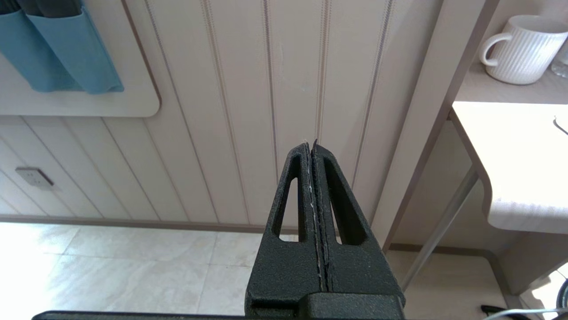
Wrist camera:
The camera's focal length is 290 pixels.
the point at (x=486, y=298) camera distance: 932 mm
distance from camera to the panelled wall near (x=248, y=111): 721 mm
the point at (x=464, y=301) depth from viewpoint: 929 mm
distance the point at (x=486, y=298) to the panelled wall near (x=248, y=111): 967 mm
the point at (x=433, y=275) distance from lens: 984 mm
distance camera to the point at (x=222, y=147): 811 mm
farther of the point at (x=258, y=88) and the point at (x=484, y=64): The point at (x=258, y=88)
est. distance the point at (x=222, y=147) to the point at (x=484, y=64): 637 mm
